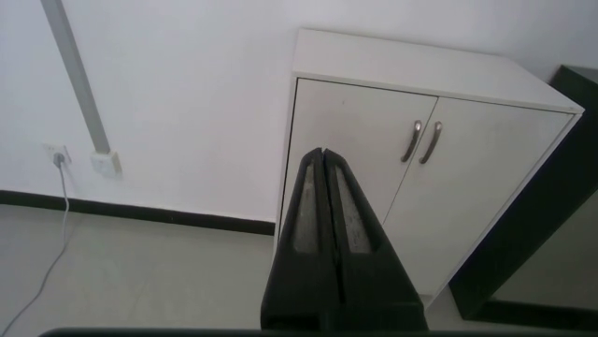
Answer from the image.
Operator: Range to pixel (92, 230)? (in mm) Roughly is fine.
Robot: It's 1083 millimetres away.
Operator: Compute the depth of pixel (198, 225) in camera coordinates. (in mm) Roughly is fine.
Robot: Its depth is about 1128 millimetres.
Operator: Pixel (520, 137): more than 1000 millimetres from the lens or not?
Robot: No.
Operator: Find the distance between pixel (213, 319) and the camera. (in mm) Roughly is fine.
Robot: Somewhere near 904 millimetres.
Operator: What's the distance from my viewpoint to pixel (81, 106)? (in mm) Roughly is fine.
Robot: It's roughly 825 millimetres from the lens.
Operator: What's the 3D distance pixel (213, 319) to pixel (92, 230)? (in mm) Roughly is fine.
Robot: Roughly 560 millimetres.
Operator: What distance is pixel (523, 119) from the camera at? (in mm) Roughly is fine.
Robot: 522 millimetres or so.
